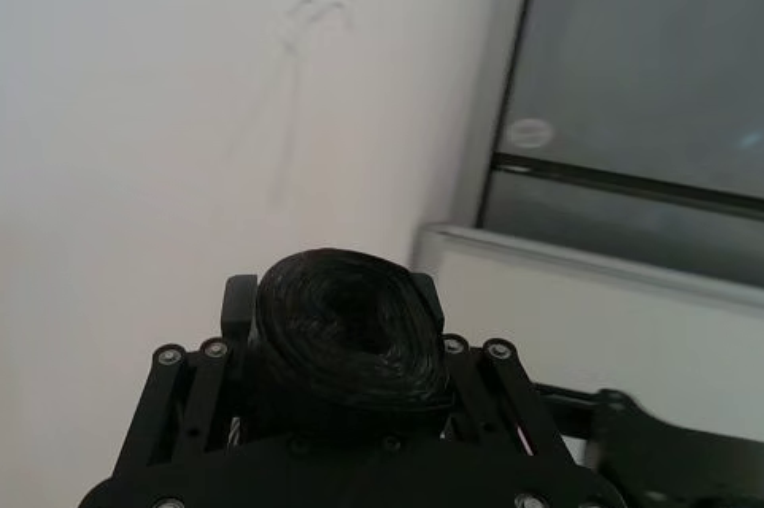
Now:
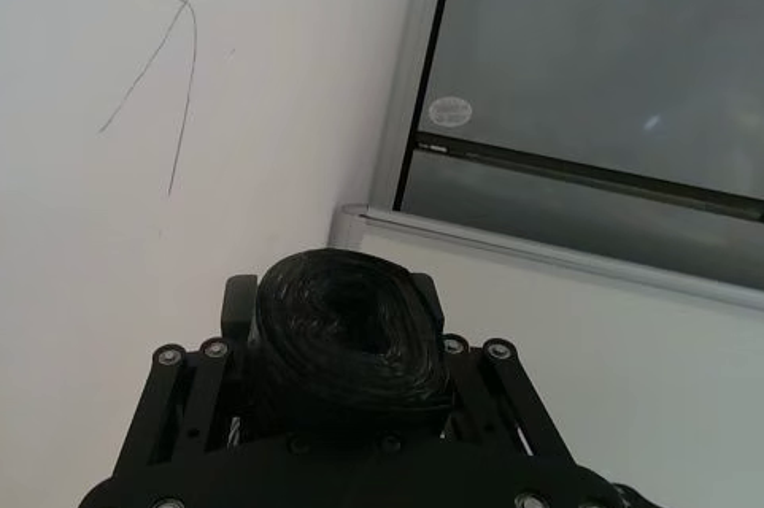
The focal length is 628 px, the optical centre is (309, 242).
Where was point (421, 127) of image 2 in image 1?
[501, 149]
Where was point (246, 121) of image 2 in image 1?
[336, 148]
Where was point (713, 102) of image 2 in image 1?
out of view
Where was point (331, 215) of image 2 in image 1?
[412, 233]
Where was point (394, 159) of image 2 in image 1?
[475, 180]
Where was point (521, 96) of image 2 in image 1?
[603, 116]
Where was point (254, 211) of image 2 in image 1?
[342, 228]
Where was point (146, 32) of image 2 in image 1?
[257, 79]
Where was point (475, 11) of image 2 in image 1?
[555, 35]
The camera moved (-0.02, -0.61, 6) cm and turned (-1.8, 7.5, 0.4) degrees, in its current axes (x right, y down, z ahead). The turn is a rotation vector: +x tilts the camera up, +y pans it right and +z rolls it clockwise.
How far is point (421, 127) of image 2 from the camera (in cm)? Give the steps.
Match in image 1: (501, 149)
Lens distortion: small
Corrected for the turn = (501, 149) rotated by (1.8, -7.5, -0.4) degrees = (414, 131)
Shift in x = 414 - 421 = -7 px, too small to triangulate
Depth by eye ~ 113.0 cm
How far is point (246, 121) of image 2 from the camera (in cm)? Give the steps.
Match in image 1: (336, 148)
Lens distortion: small
Corrected for the turn = (336, 148) rotated by (1.8, -7.5, -0.4) degrees = (253, 127)
Shift in x = 253 - 246 = 7 px, too small to triangulate
Depth by eye ~ 48.5 cm
